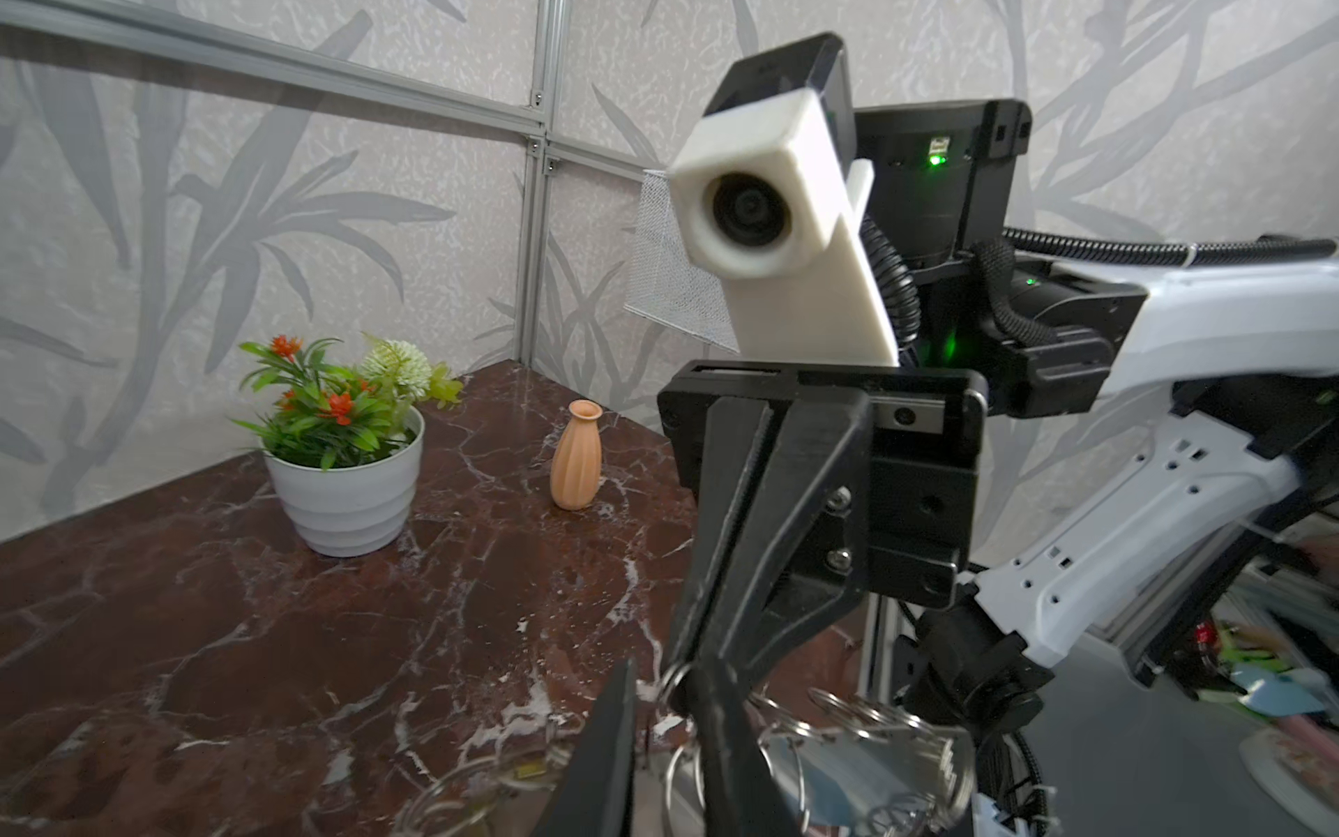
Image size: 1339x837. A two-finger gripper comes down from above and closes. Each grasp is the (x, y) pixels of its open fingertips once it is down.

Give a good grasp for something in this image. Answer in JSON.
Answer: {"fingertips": [[557, 430], [606, 439]]}

